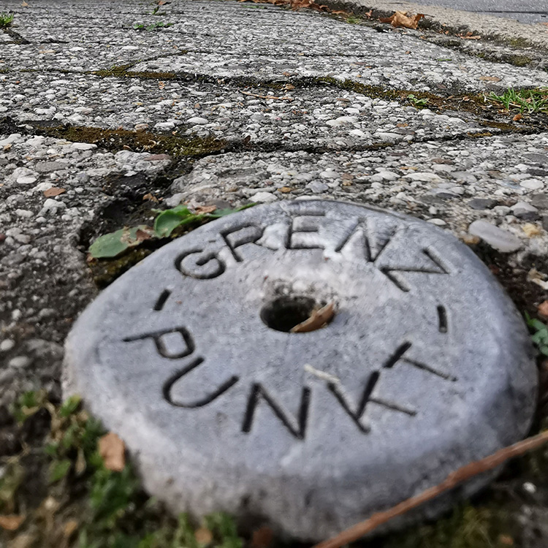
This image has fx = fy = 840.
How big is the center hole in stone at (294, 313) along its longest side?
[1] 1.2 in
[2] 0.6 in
2
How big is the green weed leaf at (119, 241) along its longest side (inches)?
0.7 in
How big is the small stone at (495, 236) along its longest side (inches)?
0.5 in
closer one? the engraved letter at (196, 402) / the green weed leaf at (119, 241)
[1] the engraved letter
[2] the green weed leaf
1
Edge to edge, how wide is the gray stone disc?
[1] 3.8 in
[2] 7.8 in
1
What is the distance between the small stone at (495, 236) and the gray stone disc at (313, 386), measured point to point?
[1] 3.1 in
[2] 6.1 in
1
